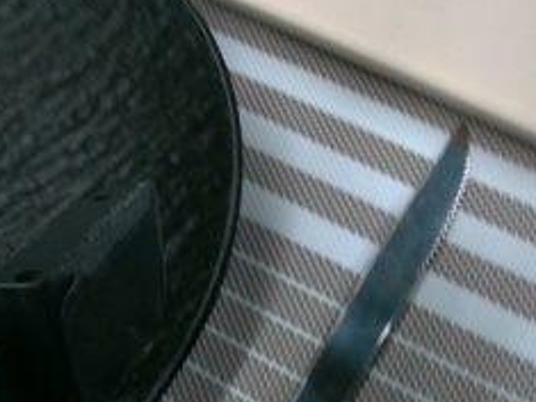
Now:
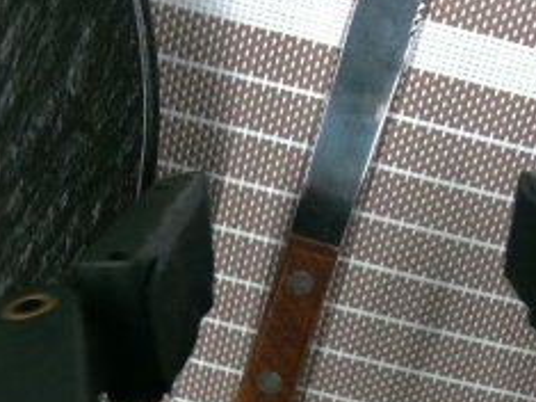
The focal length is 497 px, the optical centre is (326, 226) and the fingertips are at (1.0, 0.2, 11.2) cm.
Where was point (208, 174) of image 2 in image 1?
[237, 344]
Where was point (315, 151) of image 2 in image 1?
[326, 347]
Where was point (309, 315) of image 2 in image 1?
out of view
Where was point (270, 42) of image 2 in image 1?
[314, 261]
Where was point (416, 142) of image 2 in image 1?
[405, 360]
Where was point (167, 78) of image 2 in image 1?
[232, 267]
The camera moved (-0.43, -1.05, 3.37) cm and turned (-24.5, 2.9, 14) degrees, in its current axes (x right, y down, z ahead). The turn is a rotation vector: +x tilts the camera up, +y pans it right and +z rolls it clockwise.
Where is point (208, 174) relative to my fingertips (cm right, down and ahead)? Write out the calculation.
In image 1: (237, 344)
Lens distortion: small
With the camera's turn undone = (237, 344) rotated by (24.5, -2.9, -14) degrees = (217, 151)
Parallax in y = 151 - 174 = -23 px
Pixels from centre = 151 - 226 = -75 px
Depth = (focal length * move down - pixels from centre * move ahead) / parallax = (497 * (-1.05) - (-75) * 3.37) / (-23) = (-521.85 - (-252.75)) / (-23) = -269.1 / (-23) = 11.7 cm
Right of the camera = (x - centre x) * depth / focal length = (208 - 326) * 11.7 / 497 = -2.8 cm
Down from the camera = (y - centre y) * depth / focal length = (174 - 226) * 11.7 / 497 = -1.2 cm
From the fingertips = (right, down, depth) - fingertips = (-2.8, -1.2, 11.7) - (1.0, 0.2, 11.2) = (-3.8, -1.4, 0.5) cm
Between the fingers? maybe
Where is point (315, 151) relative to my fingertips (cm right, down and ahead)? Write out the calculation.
In image 1: (326, 347)
Lens distortion: small
With the camera's turn undone = (326, 347) rotated by (24.5, -2.9, -14) degrees = (304, 133)
Parallax in y = 133 - 151 = -18 px
Pixels from centre = 133 - 226 = -93 px
Depth = (focal length * move down - pixels from centre * move ahead) / parallax = (497 * (-1.05) - (-93) * 3.37) / (-18) = (-521.85 - (-313.41)) / (-18) = -208.44 / (-18) = 11.6 cm
Right of the camera = (x - centre x) * depth / focal length = (315 - 326) * 11.6 / 497 = -0.3 cm
Down from the camera = (y - centre y) * depth / focal length = (151 - 226) * 11.6 / 497 = -1.8 cm
From the fingertips = (right, down, depth) - fingertips = (-0.3, -1.8, 11.6) - (1.0, 0.2, 11.2) = (-1.3, -2.0, 0.4) cm
Between the fingers? maybe
